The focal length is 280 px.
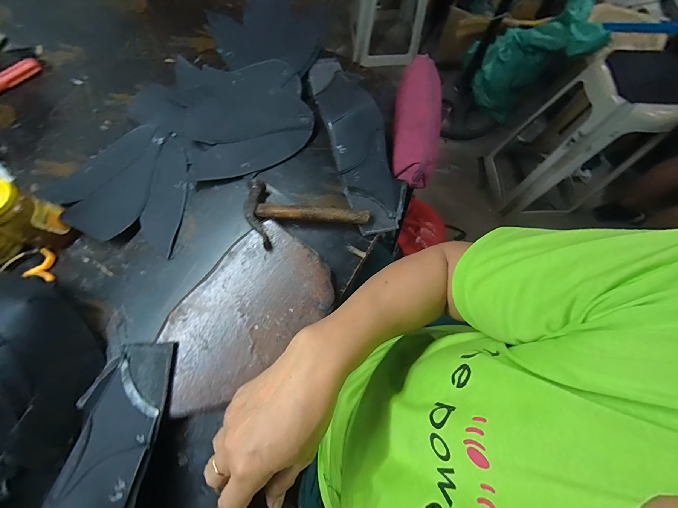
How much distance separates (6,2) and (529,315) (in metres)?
1.01

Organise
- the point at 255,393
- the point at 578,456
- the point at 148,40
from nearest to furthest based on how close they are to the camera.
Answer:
the point at 578,456 < the point at 255,393 < the point at 148,40

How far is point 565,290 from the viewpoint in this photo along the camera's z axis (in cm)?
18.5

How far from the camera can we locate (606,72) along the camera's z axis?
2.586 ft

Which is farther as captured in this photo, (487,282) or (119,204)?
(119,204)

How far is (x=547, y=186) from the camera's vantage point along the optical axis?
3.593ft

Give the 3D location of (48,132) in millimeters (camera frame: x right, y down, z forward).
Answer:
(-497, -207, 486)

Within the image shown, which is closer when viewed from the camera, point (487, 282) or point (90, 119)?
point (487, 282)

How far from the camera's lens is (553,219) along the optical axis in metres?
1.16

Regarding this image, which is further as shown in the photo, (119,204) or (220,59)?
(220,59)

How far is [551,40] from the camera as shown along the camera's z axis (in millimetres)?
1011

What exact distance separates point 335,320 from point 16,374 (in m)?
0.36

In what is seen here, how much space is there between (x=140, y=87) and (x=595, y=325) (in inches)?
27.83

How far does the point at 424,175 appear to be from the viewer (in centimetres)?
45.6

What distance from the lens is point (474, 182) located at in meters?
1.32

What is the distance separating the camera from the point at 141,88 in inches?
20.25

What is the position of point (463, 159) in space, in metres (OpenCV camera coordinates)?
(0.586, -0.444, 1.334)

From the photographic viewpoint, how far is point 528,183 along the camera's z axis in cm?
116.2

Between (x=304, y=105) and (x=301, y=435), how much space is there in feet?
1.56

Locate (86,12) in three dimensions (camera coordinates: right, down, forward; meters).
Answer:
(-0.513, -0.492, 0.579)

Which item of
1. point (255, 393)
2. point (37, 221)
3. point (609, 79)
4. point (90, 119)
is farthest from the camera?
point (609, 79)

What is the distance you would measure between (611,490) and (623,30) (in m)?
1.35

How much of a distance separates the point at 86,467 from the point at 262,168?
430 millimetres
